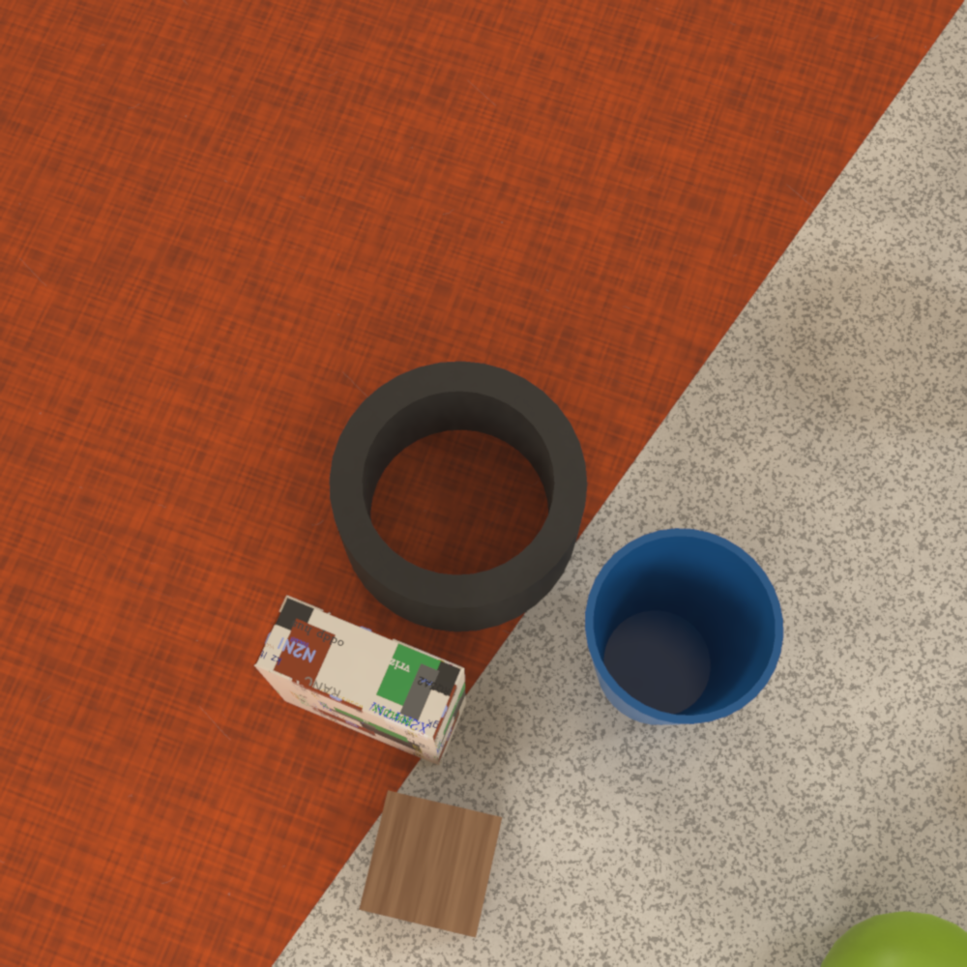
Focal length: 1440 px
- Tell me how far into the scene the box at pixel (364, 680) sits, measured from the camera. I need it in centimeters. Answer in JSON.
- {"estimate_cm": 50.4}
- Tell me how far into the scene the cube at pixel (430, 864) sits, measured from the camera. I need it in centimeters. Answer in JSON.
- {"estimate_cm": 52.8}
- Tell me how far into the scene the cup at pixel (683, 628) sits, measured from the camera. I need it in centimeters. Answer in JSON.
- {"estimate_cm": 59.5}
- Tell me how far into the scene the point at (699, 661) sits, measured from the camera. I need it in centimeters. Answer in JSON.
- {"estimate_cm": 59.1}
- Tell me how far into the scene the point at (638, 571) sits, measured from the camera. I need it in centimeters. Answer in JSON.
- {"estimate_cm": 54.7}
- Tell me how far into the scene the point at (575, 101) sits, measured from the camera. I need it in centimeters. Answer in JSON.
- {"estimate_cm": 67.2}
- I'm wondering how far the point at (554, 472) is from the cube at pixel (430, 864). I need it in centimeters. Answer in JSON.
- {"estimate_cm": 15.7}
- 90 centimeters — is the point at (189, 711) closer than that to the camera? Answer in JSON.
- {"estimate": true}
